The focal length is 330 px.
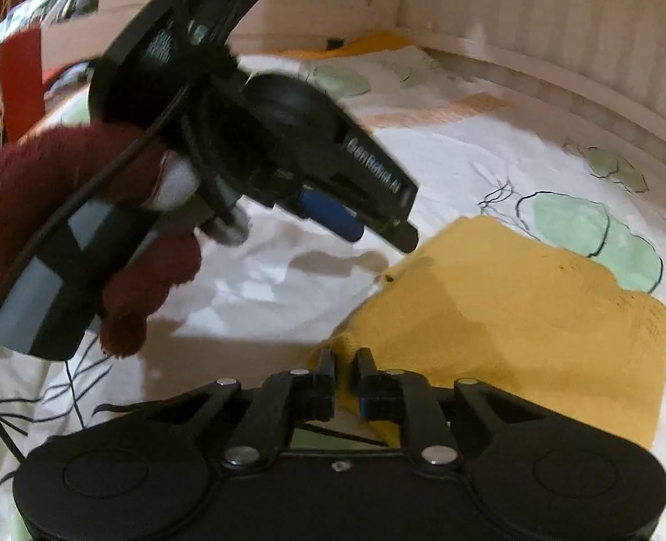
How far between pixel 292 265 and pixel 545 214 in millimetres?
335

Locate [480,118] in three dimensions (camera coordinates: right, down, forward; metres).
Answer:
(0.353, -0.371, 0.690)

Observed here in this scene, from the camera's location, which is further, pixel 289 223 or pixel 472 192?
pixel 472 192

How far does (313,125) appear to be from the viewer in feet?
0.320

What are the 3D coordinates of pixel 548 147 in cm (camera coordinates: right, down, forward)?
(48.2, -28.3, 60.3)

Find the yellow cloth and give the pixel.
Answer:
(518, 318)

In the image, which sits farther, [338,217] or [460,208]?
[460,208]

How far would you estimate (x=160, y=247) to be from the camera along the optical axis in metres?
0.111

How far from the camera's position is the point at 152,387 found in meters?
0.136

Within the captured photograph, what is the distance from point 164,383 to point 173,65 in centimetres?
13.6

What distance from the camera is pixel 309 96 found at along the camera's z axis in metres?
0.095

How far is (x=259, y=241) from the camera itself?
240 millimetres

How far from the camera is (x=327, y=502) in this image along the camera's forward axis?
45mm

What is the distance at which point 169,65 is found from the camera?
8.5 centimetres

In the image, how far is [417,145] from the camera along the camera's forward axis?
18.95 inches

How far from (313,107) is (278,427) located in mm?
90

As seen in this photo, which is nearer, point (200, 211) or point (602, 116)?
point (200, 211)
